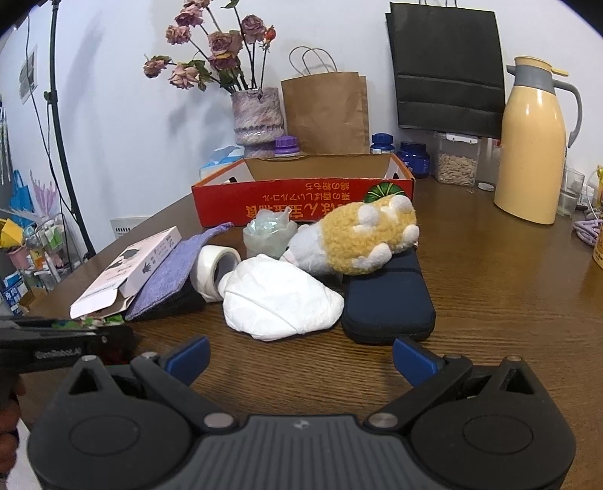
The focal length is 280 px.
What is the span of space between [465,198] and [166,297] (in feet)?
1.79

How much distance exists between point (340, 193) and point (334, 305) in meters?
0.20

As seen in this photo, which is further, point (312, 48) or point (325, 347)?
point (312, 48)

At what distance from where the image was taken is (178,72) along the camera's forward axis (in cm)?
47.9

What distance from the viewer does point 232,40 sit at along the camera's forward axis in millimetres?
436

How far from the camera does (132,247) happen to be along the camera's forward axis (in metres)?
0.34

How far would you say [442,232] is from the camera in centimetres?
35.6

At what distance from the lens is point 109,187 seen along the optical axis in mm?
1020

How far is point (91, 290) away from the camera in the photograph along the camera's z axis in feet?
0.81

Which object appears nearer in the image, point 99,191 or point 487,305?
point 487,305

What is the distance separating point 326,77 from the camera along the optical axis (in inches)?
21.39

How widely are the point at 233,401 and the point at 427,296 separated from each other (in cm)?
16.6

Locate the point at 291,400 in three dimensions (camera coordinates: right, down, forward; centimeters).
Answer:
(-0.7, 8.3, 16.7)

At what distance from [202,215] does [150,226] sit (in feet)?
0.50

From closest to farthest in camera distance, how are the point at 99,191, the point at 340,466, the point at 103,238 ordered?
the point at 340,466 < the point at 99,191 < the point at 103,238

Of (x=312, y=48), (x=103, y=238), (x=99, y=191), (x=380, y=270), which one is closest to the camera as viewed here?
(x=380, y=270)

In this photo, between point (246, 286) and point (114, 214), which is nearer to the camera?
point (246, 286)

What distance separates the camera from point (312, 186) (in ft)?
1.18

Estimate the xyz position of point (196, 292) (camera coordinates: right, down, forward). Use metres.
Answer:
(-0.102, 0.020, 0.259)

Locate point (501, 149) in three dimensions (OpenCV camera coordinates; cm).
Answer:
(37.2, -23.0, 38.6)

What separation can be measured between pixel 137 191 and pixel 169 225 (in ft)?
2.38

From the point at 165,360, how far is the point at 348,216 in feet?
0.54

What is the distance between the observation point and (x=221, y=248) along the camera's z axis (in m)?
0.25
